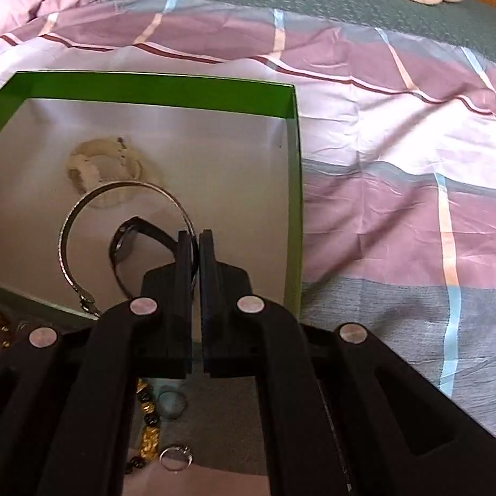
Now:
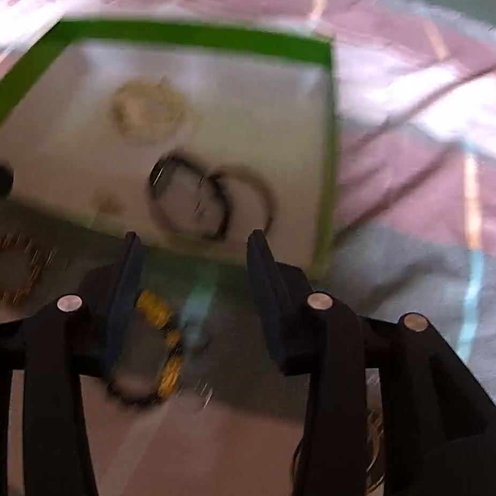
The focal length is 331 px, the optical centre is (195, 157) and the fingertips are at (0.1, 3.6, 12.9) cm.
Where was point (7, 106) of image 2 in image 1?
out of view
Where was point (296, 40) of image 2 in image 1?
[257, 84]
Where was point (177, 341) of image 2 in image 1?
[153, 409]
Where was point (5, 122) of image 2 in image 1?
out of view
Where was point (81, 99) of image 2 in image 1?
[39, 159]
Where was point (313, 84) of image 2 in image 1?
[277, 131]
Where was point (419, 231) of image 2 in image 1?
[394, 275]
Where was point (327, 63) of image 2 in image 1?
[290, 107]
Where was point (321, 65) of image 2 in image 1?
[284, 109]
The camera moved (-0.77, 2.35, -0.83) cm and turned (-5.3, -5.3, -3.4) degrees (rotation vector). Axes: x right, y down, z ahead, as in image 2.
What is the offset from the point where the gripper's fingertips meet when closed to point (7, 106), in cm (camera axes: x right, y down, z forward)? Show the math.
Match in image 1: out of view, so can't triangulate
Depth ≈ 26.4 cm
Right of the camera ≈ -17.1 cm
Down from the camera ≈ -4.7 cm
From the fingertips = (right, down, depth) - fingertips = (-17.1, -4.7, 26.4) - (0.1, 3.6, 12.9) = (-17.2, -8.3, 13.5) cm
Between the fingers? no
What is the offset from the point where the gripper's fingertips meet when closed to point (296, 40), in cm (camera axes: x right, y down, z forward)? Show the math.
Match in image 1: (257, 84)
Lens distortion: too large to triangulate
Depth ≈ 25.9 cm
Right of the camera ≈ 8.6 cm
Down from the camera ≈ -9.9 cm
From the fingertips = (right, down, depth) - fingertips = (8.6, -9.9, 25.9) - (0.1, 3.6, 12.9) = (8.5, -13.5, 13.0) cm
Between the fingers? no
